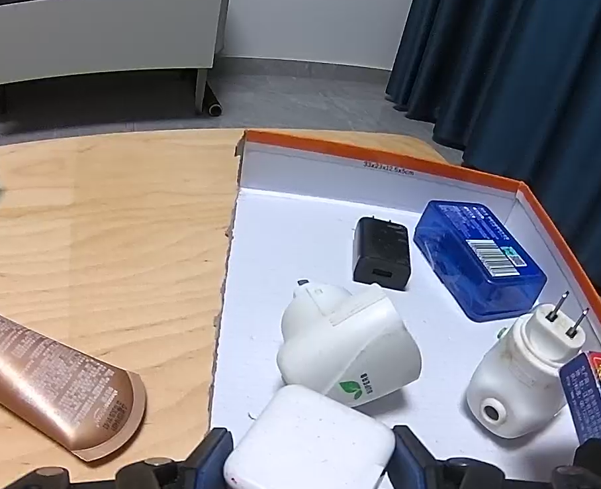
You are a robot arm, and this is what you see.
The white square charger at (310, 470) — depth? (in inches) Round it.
That's 5 in.
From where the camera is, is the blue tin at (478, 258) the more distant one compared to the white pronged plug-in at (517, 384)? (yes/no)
Yes.
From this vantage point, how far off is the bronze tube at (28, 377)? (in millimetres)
Around 189 mm.
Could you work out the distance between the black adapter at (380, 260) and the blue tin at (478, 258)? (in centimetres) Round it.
Roughly 6 cm in a straight line.
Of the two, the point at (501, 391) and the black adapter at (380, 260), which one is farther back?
That would be the black adapter at (380, 260).
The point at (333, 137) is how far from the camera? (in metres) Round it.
Close to 0.49 m.
